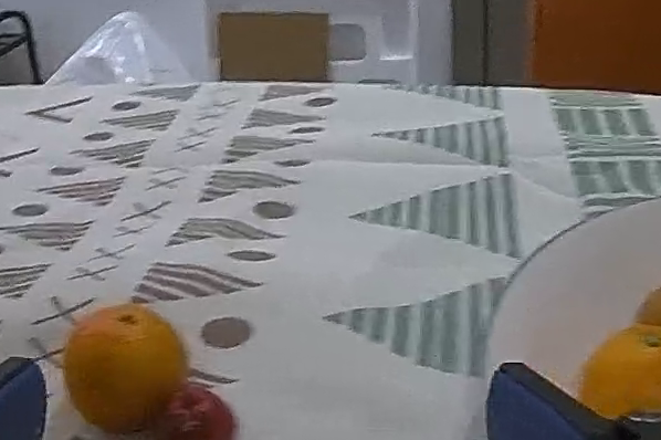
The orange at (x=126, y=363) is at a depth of 10 inches.
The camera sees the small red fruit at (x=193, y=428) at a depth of 9 inches.
